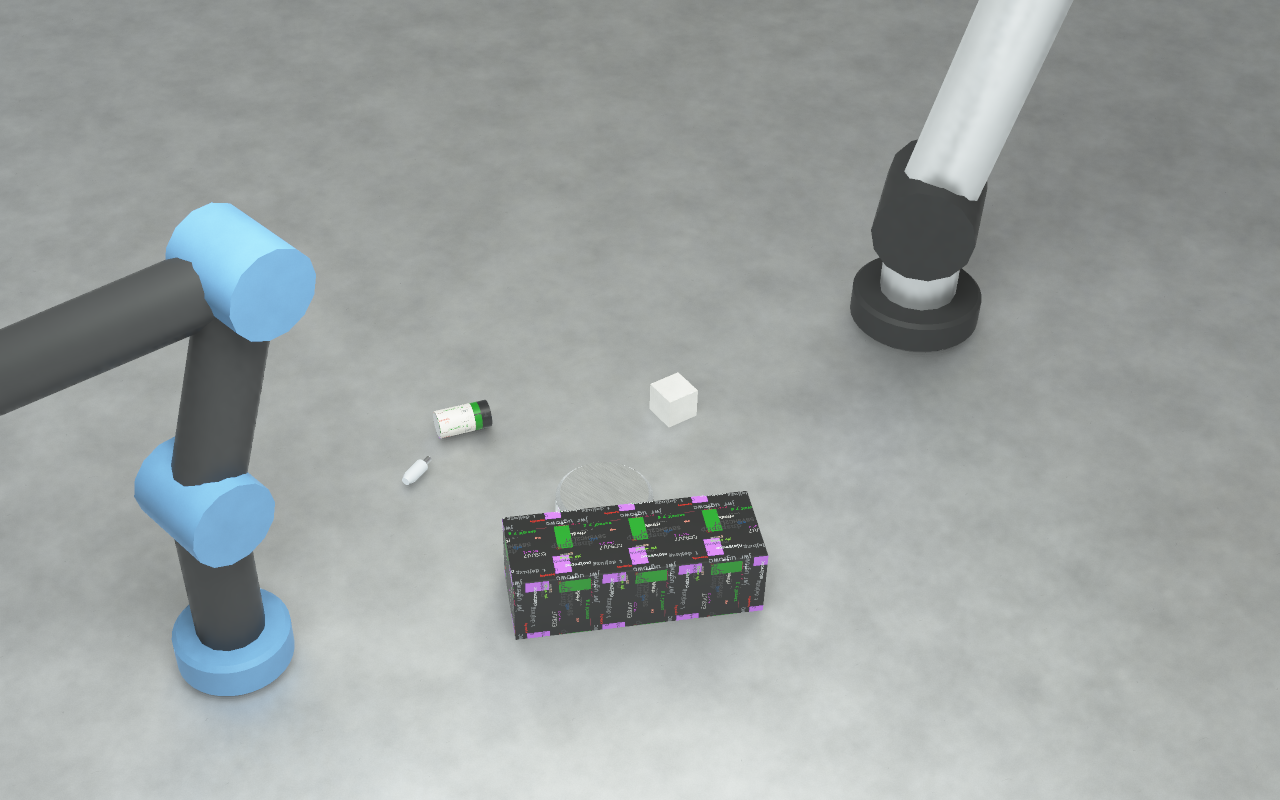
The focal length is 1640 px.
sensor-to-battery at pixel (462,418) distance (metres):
1.51
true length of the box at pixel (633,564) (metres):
0.21
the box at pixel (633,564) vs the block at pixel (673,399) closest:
box
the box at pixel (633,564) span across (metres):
0.10
